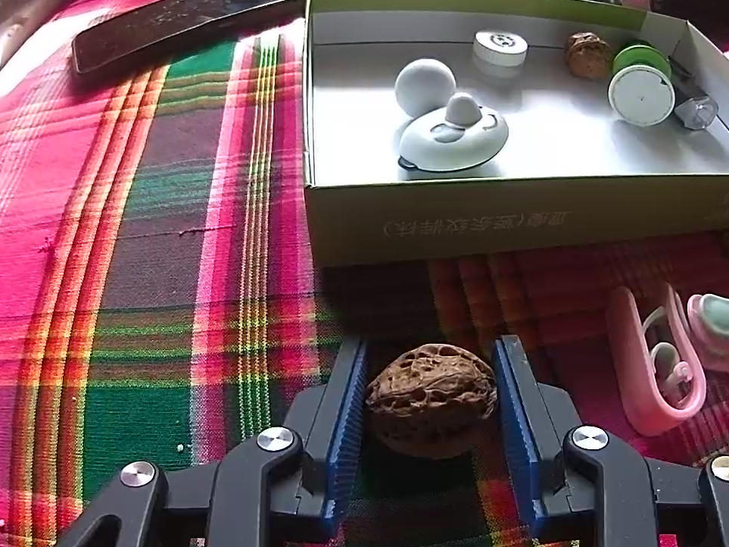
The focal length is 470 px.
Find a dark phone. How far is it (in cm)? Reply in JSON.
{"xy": [187, 16], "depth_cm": 23.2}
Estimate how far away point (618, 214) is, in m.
0.151
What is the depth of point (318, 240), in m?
0.134
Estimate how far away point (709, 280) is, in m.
0.162
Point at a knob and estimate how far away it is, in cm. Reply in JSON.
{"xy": [451, 139], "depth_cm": 15.9}
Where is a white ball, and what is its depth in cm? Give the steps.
Position in the image: (425, 85)
Opposite edges: (395, 96), (453, 74)
Apparent size = √((453 − 395)² + (96 − 74)²) = 62 px
Physical size ≈ 2.5 cm
Depth = focal length × physical size / apparent size = 470 × 2.5 / 62 = 19.0 cm
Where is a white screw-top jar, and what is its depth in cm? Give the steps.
Position in the image: (500, 47)
Opposite edges: (472, 48), (525, 59)
Apparent size = √((525 − 472)² + (59 − 48)²) = 54 px
Physical size ≈ 2.6 cm
Depth = focal length × physical size / apparent size = 470 × 2.6 / 54 = 22.6 cm
